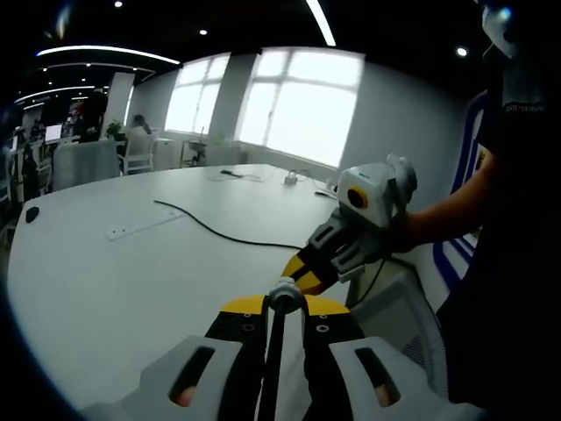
deeper object, the point at (168, 153) vs the point at (330, 162)	point at (168, 153)
the point at (280, 176) distance to camera (meters)	1.72
the point at (398, 126) camera depth (meters)	1.89
depth order the point at (195, 239) vs the point at (205, 294) - farther	point at (195, 239)
